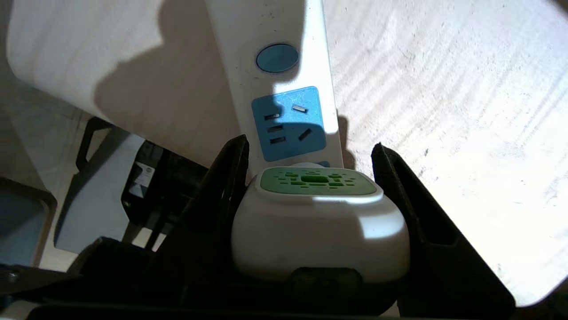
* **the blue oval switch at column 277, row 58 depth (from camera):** 13.7 cm
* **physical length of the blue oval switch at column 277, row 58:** 2.1 cm
